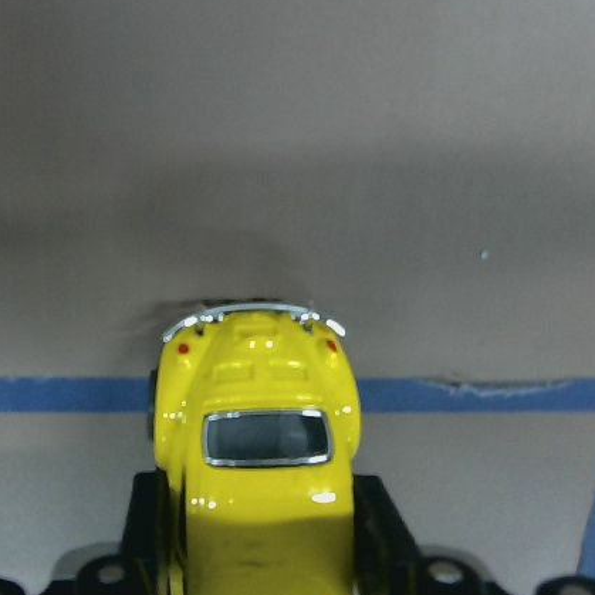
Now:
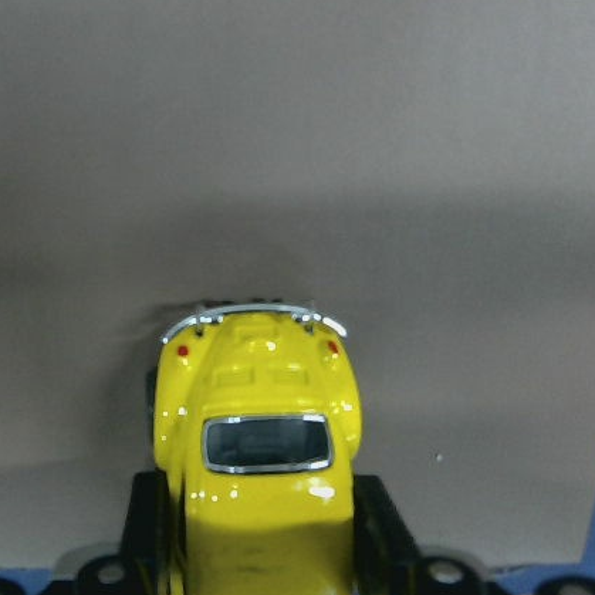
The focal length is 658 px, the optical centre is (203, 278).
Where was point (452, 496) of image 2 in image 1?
[493, 309]
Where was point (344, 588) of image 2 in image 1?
on the gripper
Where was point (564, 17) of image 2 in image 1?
out of view
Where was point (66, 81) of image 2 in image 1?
out of view
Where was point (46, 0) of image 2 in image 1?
out of view
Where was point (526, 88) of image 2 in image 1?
out of view
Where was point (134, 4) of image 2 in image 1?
out of view
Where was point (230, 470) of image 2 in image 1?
moved
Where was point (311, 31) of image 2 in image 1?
out of view
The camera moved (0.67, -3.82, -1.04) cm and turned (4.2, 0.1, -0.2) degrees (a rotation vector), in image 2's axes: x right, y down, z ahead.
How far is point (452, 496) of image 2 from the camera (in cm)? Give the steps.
Same point in image 1: (493, 309)
Lens distortion: small
Corrected for the turn = (493, 309) rotated by (-4.2, -0.1, 0.2) degrees = (493, 359)
Disparity in y = 359 - 496 = -137 px
Pixels from centre = 359 - 278 = 81 px
Depth = (focal length × move down - pixels from centre × move ahead) / disparity = (658 × (-3.82) - 81 × (-1.04)) / (-137) = (-2513.56 - (-84.24)) / (-137) = -2429.32 / (-137) = 17.7 cm
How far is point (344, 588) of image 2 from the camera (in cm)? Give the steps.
Same point in image 1: it moves with the camera, so can't triangulate
Estimated depth ≈ 10.8 cm
